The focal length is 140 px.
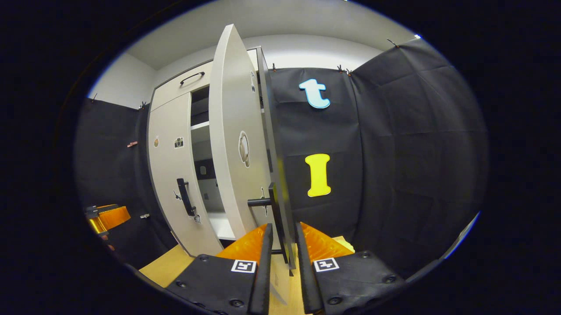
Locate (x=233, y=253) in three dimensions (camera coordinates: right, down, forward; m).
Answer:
(-0.034, 0.076, 0.076)

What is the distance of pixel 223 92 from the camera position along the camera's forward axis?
119 mm

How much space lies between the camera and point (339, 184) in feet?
2.893

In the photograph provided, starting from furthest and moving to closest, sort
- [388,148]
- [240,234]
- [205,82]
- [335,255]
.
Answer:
[388,148], [205,82], [240,234], [335,255]

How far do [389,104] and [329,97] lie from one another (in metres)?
0.438

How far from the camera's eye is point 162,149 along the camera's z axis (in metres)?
0.352

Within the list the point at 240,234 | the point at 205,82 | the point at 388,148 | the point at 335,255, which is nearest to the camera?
the point at 335,255

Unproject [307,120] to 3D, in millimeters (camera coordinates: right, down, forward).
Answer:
(163, -289, 852)

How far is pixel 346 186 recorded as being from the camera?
885mm

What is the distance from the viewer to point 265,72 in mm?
398

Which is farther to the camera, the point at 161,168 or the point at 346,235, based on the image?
the point at 346,235

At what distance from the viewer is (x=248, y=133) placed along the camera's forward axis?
20.6cm

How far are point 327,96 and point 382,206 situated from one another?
951 millimetres

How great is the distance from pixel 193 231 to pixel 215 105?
0.496 metres

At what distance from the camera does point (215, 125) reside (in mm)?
117

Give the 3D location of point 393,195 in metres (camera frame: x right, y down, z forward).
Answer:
(0.704, 0.248, 0.647)

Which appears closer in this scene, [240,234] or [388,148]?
[240,234]

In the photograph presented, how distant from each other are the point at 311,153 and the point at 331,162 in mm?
152

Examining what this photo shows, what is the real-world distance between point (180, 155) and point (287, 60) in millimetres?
1153

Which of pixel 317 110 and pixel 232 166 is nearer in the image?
pixel 232 166

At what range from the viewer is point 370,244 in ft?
2.421

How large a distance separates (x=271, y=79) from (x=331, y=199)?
1036mm

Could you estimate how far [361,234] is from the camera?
33.34 inches
